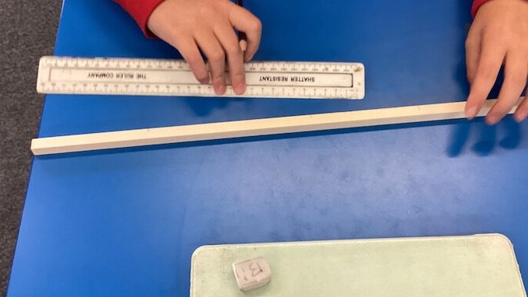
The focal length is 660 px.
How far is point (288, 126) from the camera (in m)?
0.601
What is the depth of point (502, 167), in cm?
59.6
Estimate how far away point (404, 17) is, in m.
0.667
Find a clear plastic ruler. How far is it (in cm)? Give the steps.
Pixel: (186, 82)
Opposite edges: (37, 75), (363, 82)
Apparent span = sqrt((363 - 37)^2 + (82 - 75)^2) = 326 px
Physical span ≈ 30.8 cm
Distance from the camera = focal length * physical span / apparent span = 660 * 30.8 / 326 = 62.4 cm
